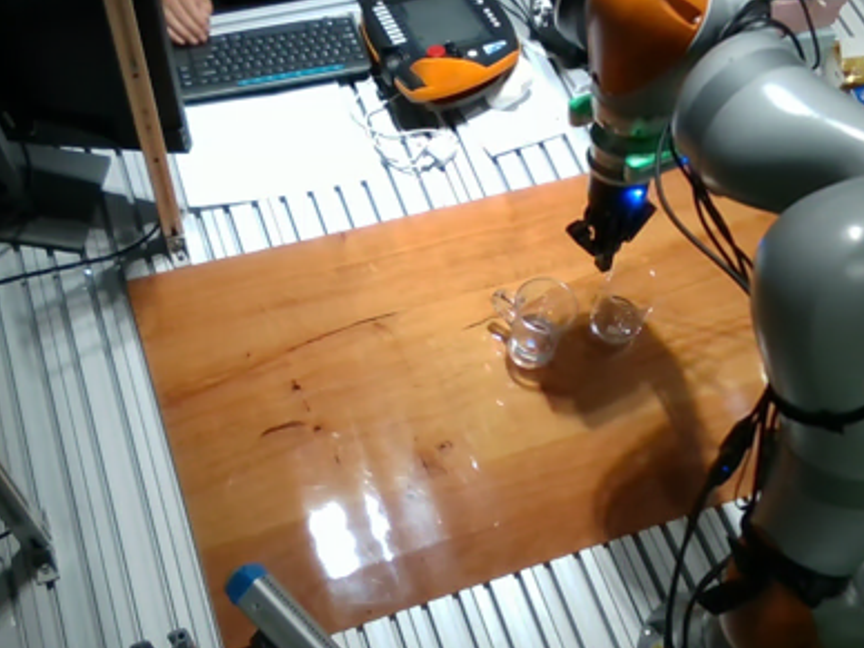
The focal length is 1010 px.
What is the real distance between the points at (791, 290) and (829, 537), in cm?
25.8
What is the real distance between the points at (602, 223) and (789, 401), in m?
0.465
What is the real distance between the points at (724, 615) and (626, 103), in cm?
54.7
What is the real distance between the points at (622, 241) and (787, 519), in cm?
50.0
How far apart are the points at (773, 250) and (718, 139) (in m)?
0.153
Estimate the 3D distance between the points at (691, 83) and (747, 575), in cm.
46.4
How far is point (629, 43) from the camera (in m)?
1.029
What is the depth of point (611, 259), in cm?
133.9
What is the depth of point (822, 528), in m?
0.903
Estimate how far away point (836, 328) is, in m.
0.771
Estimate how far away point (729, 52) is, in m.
0.910
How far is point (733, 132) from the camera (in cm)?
88.5
